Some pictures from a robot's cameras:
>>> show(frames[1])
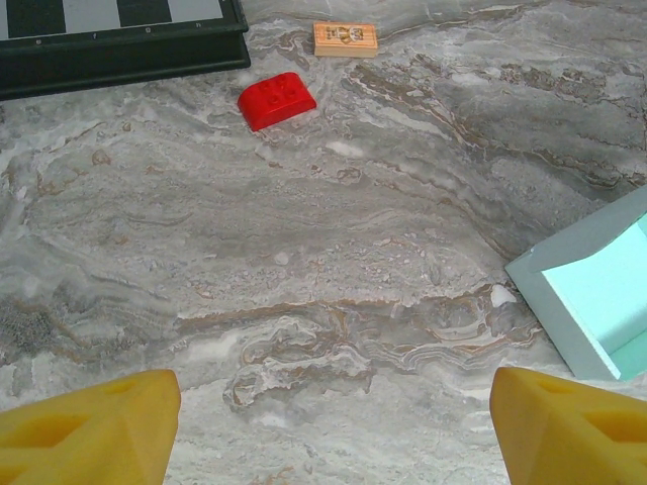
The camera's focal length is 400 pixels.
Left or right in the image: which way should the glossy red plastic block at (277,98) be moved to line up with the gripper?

Right.

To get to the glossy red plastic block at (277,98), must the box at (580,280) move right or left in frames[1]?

Left.

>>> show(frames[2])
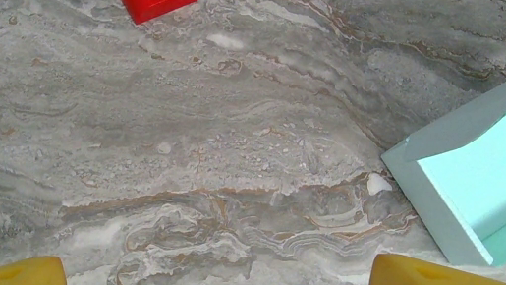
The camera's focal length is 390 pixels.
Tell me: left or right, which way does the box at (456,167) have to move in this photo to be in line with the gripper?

Left.

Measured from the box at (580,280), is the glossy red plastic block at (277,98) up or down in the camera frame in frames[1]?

Up.

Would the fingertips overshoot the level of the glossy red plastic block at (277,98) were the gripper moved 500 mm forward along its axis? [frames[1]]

Yep.

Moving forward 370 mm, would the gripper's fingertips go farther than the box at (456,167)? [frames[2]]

Yep.

